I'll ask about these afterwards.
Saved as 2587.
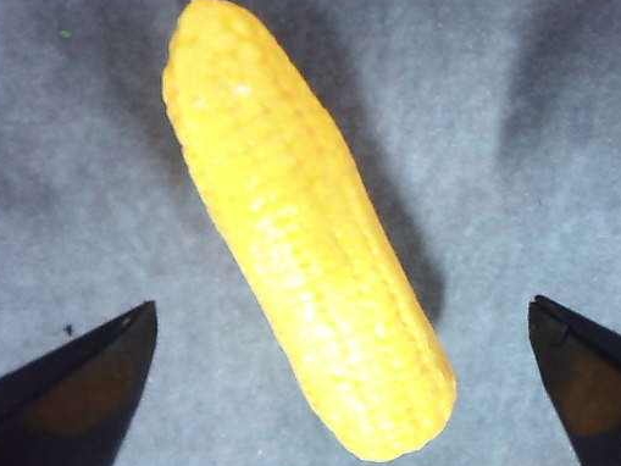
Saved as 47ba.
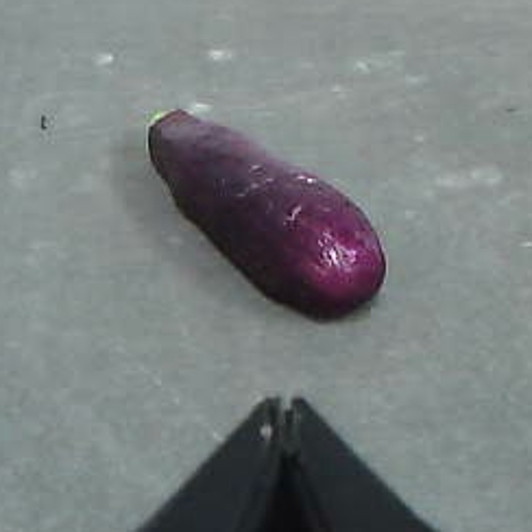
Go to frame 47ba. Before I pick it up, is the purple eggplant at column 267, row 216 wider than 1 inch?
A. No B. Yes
B.
